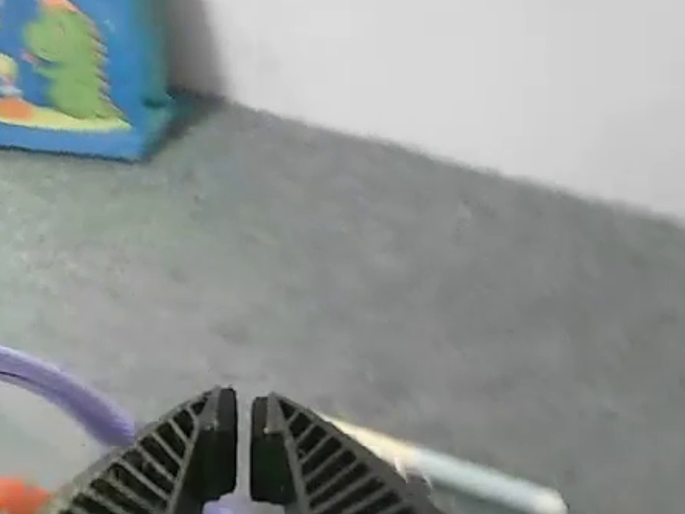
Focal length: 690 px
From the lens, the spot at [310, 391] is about 0.387 meters away.
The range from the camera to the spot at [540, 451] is 0.352 meters.
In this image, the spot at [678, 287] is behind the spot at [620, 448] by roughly 0.068 meters.
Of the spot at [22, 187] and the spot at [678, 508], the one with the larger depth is the spot at [22, 187].
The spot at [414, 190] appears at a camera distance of 0.501 meters.
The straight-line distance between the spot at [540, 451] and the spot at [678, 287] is 0.141 meters.
